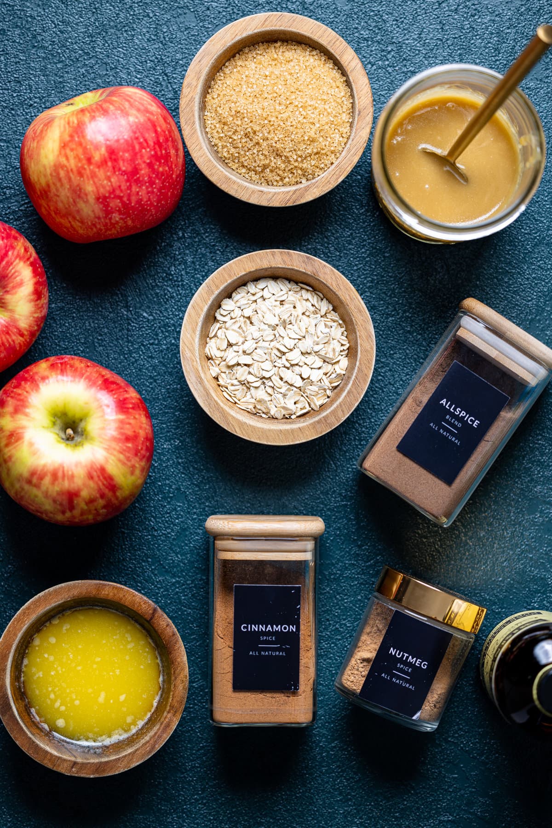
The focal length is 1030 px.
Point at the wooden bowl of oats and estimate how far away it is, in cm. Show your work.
Position in the image: (278, 346)
Opposite edges: (209, 278), (346, 416)
Apparent span = √((346 − 209)² + (416 − 278)²) = 194 px
Real span ≈ 9.7 cm
Depth = focal length × real span / apparent span = 1030 × 9.7 / 194 = 51.5 cm
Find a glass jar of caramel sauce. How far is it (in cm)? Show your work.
Position in the image: (481, 161)
Opposite edges: (416, 238), (496, 72)
Apparent span = √((496 − 416)² + (238 − 72)²) = 184 px
Real span ≈ 8.9 cm
Depth = focal length × real span / apparent span = 1030 × 8.9 / 184 = 49.8 cm
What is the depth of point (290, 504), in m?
0.536
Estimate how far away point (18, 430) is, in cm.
47.6
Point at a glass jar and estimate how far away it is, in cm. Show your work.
Position in the image: (263, 619)
Opposite edges: (263, 515), (263, 724)
Apparent span = 724 − 515 = 209 px
Real span ≈ 10.0 cm
Depth = focal length × real span / apparent span = 1030 × 10.0 / 209 = 49.3 cm
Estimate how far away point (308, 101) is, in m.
0.505
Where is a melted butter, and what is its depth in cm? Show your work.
Position in the image: (91, 675)
Opposite edges: (23, 660), (159, 691)
Apparent span = √((159 − 23)² + (691 − 660)²) = 139 px
Real span ≈ 6.8 cm
Depth = focal length × real span / apparent span = 1030 × 6.8 / 139 = 50.4 cm
